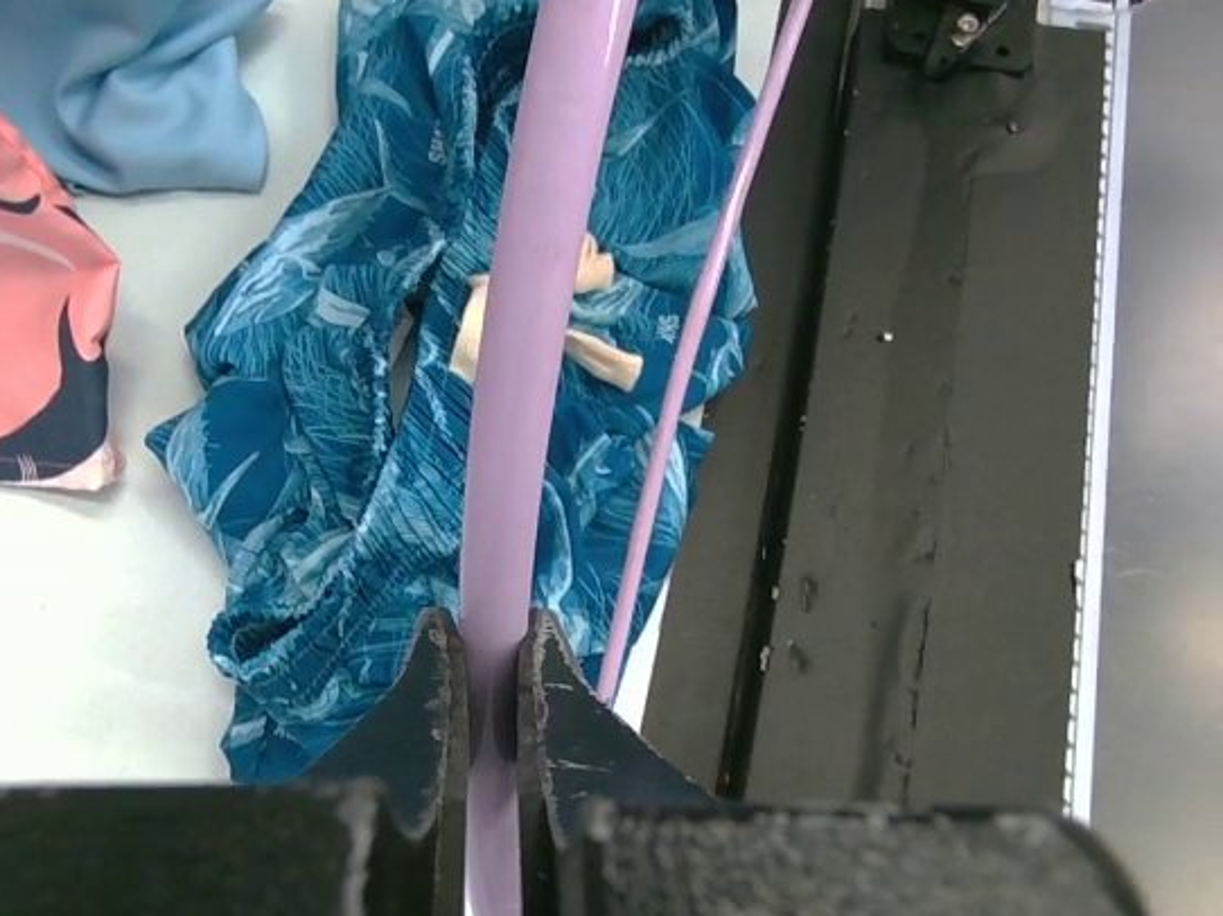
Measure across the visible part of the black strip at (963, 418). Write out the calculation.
Real size ~ 11.9 cm
Endpoints: (808, 406), (1085, 429)
Apparent size = sqrt((1085 - 808)**2 + (429 - 406)**2) = 278 px
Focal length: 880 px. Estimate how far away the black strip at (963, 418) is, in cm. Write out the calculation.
Depth = focal length * real size / apparent size = 880 * 11.9 / 278 = 37.7 cm
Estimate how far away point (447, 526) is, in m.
0.29
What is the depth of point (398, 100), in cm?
37.8
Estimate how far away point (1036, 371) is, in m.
0.39
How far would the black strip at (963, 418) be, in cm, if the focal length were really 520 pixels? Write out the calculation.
Depth = focal length * real size / apparent size = 520 * 11.9 / 278 = 22.3 cm
